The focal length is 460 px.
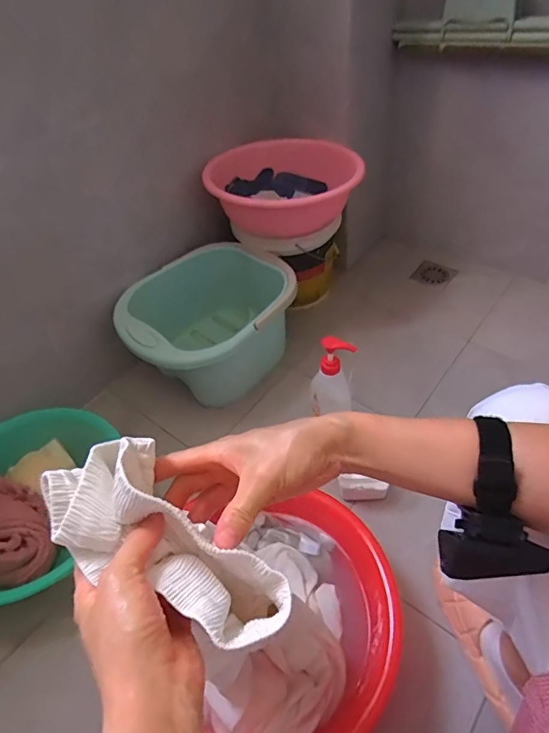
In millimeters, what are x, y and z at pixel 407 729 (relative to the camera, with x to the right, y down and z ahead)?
(186, 505, 646)

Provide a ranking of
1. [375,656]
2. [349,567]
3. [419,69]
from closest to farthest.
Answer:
[375,656], [349,567], [419,69]

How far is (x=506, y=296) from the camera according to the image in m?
1.198

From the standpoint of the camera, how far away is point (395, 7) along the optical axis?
98.5cm

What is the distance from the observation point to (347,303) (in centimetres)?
119.8

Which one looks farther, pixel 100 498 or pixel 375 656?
pixel 375 656

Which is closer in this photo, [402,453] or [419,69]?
[402,453]

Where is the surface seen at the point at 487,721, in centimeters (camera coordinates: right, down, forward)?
(28.9, 48.0, 62.8)

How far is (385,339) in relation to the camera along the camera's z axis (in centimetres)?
112.2

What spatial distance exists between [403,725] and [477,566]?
0.488m

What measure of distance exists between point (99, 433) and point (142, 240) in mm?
441

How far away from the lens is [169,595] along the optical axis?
0.989 ft

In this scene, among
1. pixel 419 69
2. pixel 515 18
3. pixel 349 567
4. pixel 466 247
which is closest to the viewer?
pixel 349 567

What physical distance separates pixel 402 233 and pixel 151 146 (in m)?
0.781

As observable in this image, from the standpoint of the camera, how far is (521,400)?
0.432 meters

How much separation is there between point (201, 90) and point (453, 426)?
1006 mm

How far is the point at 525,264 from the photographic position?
1.320 meters

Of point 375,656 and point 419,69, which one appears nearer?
point 375,656

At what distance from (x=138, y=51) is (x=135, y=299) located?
1.664ft

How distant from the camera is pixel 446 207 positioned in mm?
1313

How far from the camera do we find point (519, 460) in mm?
325

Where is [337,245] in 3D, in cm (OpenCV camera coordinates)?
(16.6, -31.8, 121.6)

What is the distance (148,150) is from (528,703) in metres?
1.068
